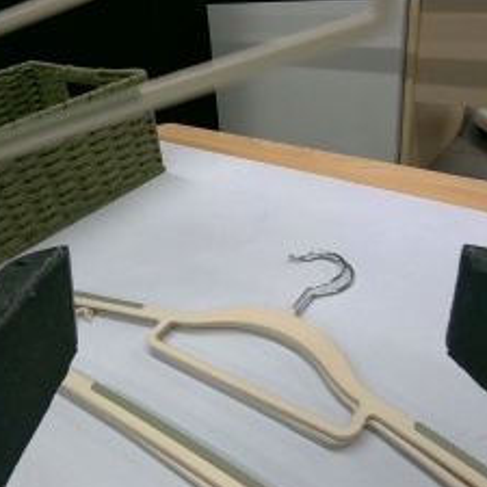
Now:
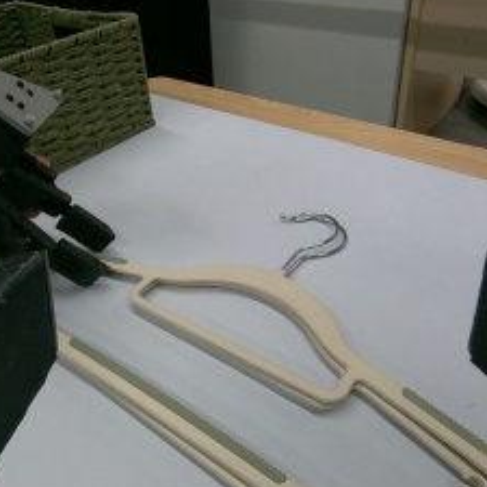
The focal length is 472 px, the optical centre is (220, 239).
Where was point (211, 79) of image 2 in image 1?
[216, 123]
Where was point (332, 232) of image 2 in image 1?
[339, 270]
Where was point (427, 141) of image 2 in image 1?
[428, 176]
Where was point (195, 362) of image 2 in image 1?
[213, 402]
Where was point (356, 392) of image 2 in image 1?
[369, 427]
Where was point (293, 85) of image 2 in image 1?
[297, 122]
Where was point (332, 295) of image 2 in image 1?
[342, 332]
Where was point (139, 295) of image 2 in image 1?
[156, 338]
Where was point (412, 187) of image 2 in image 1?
[415, 222]
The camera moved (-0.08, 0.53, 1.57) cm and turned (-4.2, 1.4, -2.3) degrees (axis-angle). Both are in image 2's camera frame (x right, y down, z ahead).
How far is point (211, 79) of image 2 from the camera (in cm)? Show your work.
Match in image 1: (216, 123)
Lens distortion: small
Corrected for the turn = (216, 123) rotated by (4.2, -1.4, 2.3) degrees = (210, 85)
Parallax in y = 85 - 79 = 6 px, too small to triangulate
Depth ≈ 177.3 cm
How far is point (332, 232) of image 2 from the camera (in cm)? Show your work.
Match in image 1: (339, 270)
Lens distortion: small
Corrected for the turn = (339, 270) rotated by (4.2, -1.4, 2.3) degrees = (326, 240)
Parallax in y = 240 - 232 = 8 px, too small to triangulate
Depth ≈ 36.2 cm
